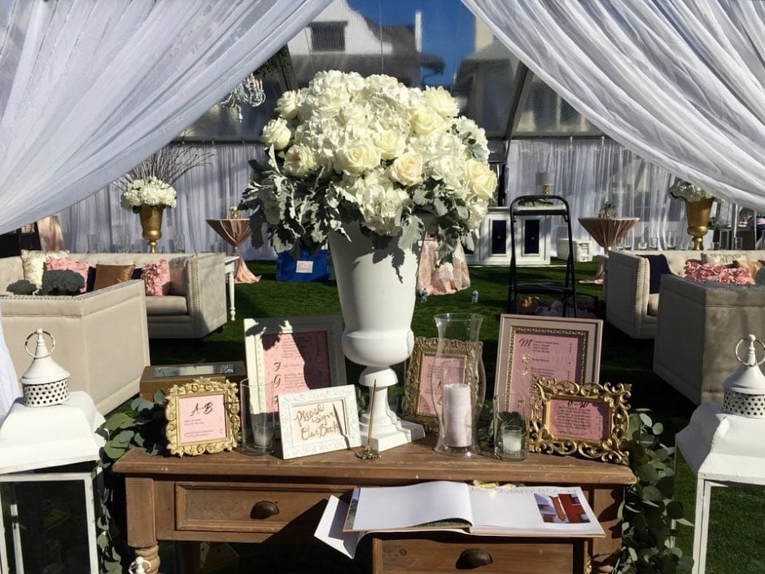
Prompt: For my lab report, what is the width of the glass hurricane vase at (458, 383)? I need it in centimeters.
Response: About 13 centimetres

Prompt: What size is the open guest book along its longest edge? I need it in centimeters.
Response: About 55 centimetres

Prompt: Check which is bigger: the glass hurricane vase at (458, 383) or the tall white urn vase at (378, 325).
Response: The tall white urn vase

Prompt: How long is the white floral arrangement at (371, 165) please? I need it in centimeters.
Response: About 57 centimetres

